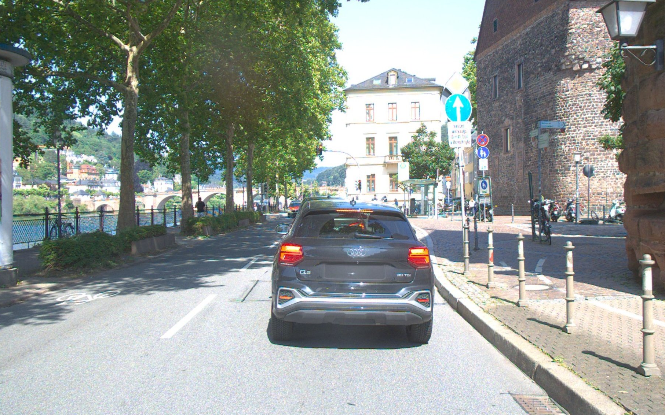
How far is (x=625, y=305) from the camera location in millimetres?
7182

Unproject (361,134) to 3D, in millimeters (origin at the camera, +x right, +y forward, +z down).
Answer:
(3448, 70136, -8200)

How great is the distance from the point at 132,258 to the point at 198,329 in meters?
10.4

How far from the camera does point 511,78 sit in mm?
48670

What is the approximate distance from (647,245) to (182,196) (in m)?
23.2

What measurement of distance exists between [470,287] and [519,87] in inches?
1658

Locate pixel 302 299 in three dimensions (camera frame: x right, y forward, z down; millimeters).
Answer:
(-300, 5937, 883)

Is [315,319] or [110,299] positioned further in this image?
[110,299]

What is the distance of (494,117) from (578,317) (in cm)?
4838

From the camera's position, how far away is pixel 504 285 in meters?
9.19

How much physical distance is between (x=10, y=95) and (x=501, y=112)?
146 feet

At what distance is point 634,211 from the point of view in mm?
8709

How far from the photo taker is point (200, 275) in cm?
1229

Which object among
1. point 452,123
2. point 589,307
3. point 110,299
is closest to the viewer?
point 589,307

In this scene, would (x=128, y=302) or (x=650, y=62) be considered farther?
(x=128, y=302)

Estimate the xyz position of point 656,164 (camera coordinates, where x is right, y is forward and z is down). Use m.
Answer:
(4.35, 7.90, -0.56)

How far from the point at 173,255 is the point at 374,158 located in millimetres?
52938

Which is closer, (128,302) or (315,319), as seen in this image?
(315,319)

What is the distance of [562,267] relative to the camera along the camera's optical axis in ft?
35.8

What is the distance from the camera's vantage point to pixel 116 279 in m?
12.7

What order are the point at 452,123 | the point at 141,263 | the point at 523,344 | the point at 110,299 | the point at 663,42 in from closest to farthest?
the point at 523,344
the point at 663,42
the point at 110,299
the point at 452,123
the point at 141,263

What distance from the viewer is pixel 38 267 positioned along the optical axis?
47.4ft

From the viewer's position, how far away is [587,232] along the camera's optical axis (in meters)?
21.9
